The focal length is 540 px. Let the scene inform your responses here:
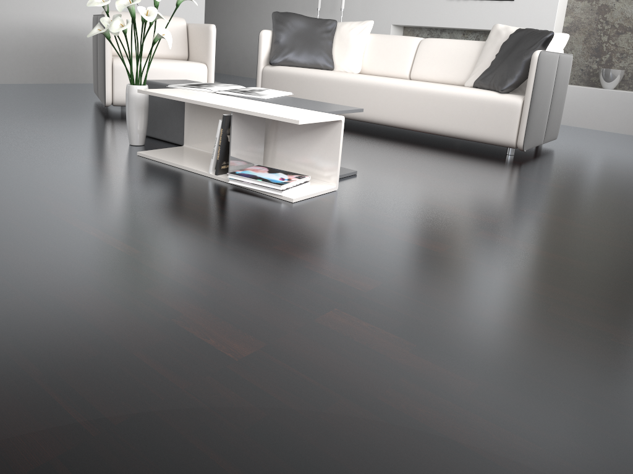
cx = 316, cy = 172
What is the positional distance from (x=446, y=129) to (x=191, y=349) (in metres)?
2.83

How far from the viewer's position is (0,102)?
382cm

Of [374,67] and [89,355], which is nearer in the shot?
[89,355]

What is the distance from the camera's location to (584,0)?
5377mm

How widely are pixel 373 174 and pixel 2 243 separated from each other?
1.62 metres

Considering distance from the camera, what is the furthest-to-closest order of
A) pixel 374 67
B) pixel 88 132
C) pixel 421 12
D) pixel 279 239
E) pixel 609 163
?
pixel 421 12
pixel 374 67
pixel 609 163
pixel 88 132
pixel 279 239

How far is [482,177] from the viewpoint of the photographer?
276 centimetres

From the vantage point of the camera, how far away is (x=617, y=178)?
3029mm

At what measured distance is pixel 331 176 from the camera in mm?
2278

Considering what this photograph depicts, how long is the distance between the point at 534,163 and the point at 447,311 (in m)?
2.23

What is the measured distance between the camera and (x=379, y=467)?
80cm

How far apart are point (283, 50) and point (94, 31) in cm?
211

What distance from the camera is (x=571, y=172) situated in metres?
3.08

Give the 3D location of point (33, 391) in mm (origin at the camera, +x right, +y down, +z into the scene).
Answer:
(-466, 362, 896)

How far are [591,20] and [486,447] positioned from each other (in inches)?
215

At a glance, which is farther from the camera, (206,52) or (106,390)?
(206,52)

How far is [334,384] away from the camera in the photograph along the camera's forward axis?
38.7 inches

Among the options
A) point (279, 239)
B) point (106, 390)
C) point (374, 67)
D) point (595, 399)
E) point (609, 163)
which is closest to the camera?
point (106, 390)

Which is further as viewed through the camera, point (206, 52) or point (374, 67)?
point (374, 67)

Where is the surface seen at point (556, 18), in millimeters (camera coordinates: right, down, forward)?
(2347, -1503, 5318)

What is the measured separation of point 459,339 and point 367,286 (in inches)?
11.4

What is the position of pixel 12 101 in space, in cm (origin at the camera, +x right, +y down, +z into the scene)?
(-219, -51, 392)

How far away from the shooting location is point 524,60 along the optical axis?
3.34 m
